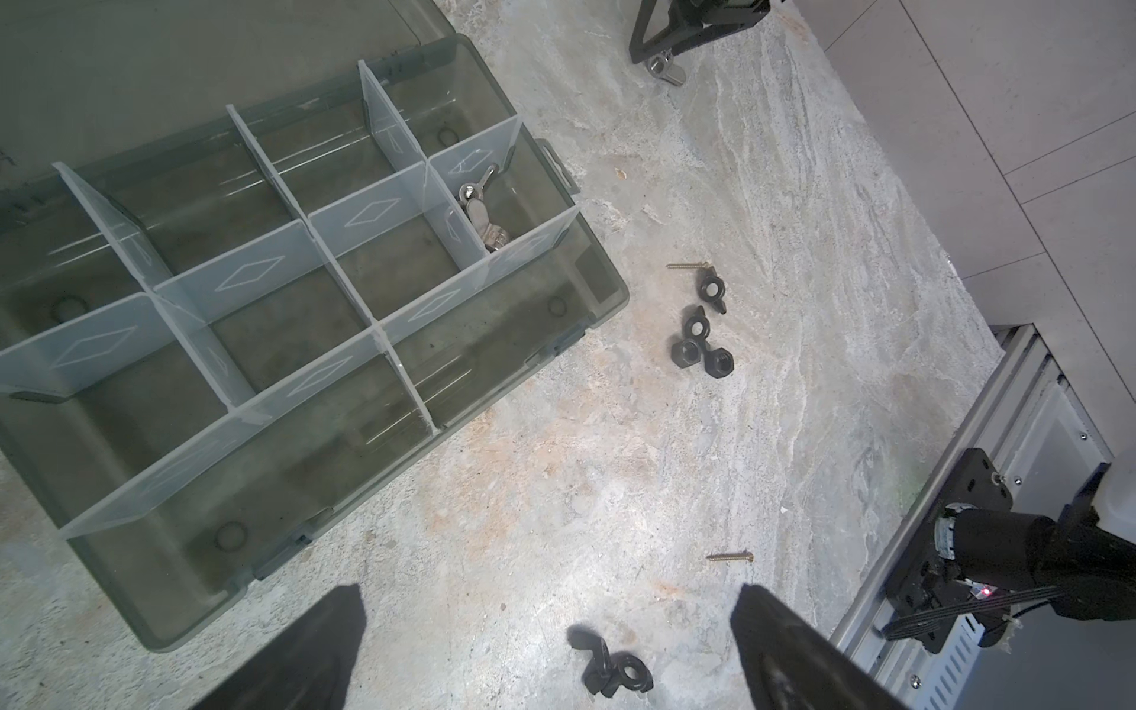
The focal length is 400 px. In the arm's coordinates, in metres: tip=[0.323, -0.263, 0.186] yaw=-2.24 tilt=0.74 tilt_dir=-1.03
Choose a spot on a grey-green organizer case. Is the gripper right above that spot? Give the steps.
Grey-green organizer case: at (266, 316)
Going straight down, the gripper lands at: (460, 522)
Offset right in the picture ≈ -0.122 m
Offset up in the picture ≈ 0.117 m
Picture right, in the arm's axes = (cos(yaw), sin(yaw)) = (cos(-2.24), sin(-2.24)) = (-0.620, -0.784)
Picture up, in the arm's axes = (-sin(yaw), cos(yaw)) = (0.784, -0.620)
Move = offset right · picture right + offset up · picture up = -0.122 · (-0.620, -0.784) + 0.117 · (0.784, -0.620) = (0.167, 0.023) m
New position = tip + move = (0.323, -0.263) + (0.167, 0.023) = (0.490, -0.240) m
Distance to move = √(0.167² + 0.023²) = 0.169 m
Lined up (within 0.02 m)? 0.169 ≥ 0.02, so no
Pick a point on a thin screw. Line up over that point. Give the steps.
Thin screw: at (723, 555)
Going straight down, the gripper lands at: (460, 522)
Offset right in the picture ≈ 0.207 m
Offset up in the picture ≈ -0.031 m
Picture right, in the arm's axes = (cos(yaw), sin(yaw)) = (cos(-2.24), sin(-2.24)) = (-0.620, -0.784)
Picture up, in the arm's axes = (-sin(yaw), cos(yaw)) = (0.784, -0.620)
Move = offset right · picture right + offset up · picture up = 0.207 · (-0.620, -0.784) + (-0.031) · (0.784, -0.620) = (-0.153, -0.143) m
New position = tip + move = (0.323, -0.263) + (-0.153, -0.143) = (0.170, -0.406) m
Distance to move = √((-0.153)² + (-0.143)²) = 0.209 m
Lined up already (within 0.02 m)? 0.209 ≥ 0.02, so no
